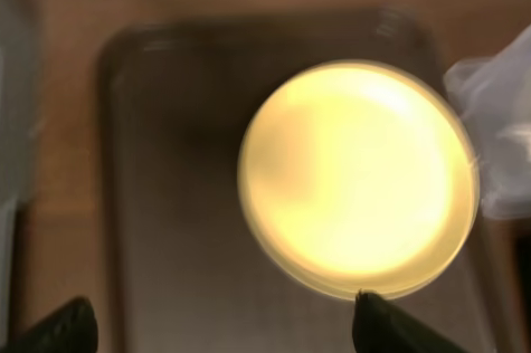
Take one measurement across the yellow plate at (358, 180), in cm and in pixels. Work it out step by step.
Physical span ≈ 19.3 cm
Edges: (238, 180), (477, 180)
Span in pixels = 477 − 238 = 239 px
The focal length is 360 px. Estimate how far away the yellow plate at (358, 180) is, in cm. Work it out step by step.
Depth = focal length × physical span ÷ span in pixels = 360 × 19.3 ÷ 239 = 29.1 cm
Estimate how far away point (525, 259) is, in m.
0.29
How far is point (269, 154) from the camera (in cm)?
30.1
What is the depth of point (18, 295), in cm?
27.4
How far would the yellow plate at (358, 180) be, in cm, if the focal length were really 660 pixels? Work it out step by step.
Depth = focal length × physical span ÷ span in pixels = 660 × 19.3 ÷ 239 = 53.3 cm
